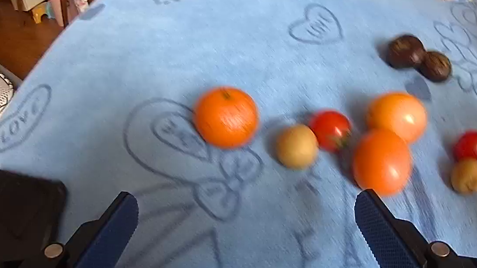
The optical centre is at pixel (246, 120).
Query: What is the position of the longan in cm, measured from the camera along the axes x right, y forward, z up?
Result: (2.9, 15.1, -1.7)
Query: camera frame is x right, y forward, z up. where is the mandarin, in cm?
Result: (-1.1, 15.5, -0.1)
